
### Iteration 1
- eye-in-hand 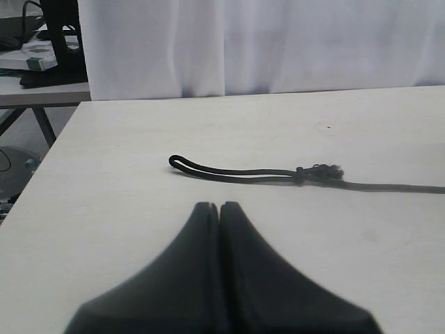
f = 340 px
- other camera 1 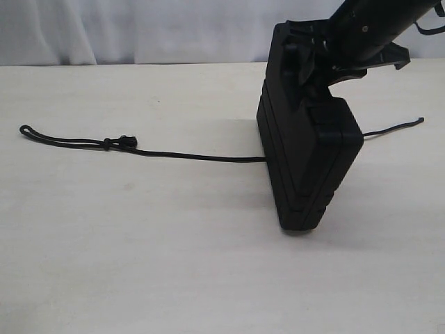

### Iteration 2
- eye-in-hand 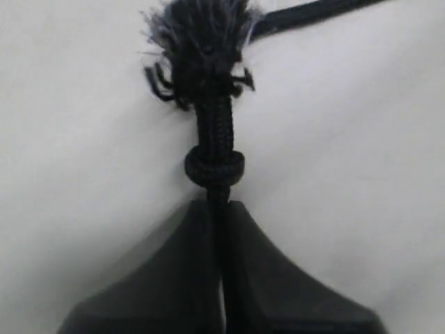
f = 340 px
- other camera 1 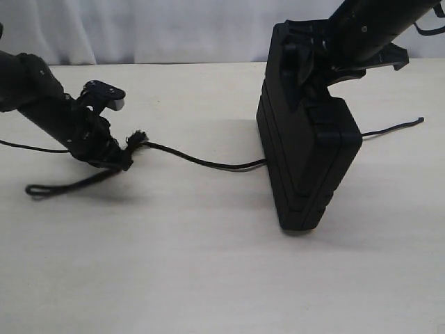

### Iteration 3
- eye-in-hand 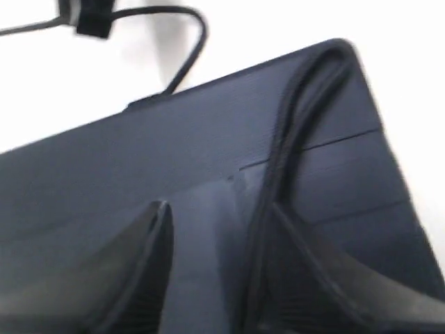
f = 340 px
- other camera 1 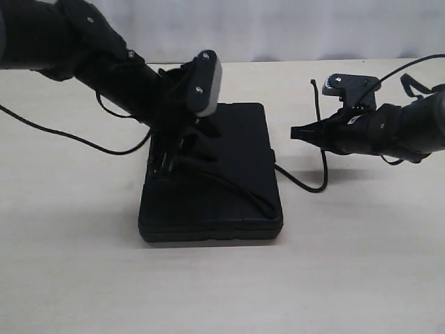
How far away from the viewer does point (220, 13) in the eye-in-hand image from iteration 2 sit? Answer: Approximately 0.116 metres.
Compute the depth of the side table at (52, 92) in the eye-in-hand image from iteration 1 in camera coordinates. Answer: Approximately 0.712 metres.
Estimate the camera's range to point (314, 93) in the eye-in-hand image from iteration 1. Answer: Approximately 0.695 metres.
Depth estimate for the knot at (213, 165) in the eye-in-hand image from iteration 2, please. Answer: Approximately 0.115 metres.
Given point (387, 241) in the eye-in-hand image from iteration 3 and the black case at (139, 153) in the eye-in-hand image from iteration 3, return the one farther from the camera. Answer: The black case at (139, 153) in the eye-in-hand image from iteration 3.
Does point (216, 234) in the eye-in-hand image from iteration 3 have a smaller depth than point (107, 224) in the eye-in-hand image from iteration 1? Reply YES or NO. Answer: YES.
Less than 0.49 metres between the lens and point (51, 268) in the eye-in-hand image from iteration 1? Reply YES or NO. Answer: YES.
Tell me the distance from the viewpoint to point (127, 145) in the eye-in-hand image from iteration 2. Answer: Approximately 0.128 metres.
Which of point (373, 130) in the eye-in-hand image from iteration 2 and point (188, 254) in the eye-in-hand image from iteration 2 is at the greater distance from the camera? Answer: Point (373, 130) in the eye-in-hand image from iteration 2.
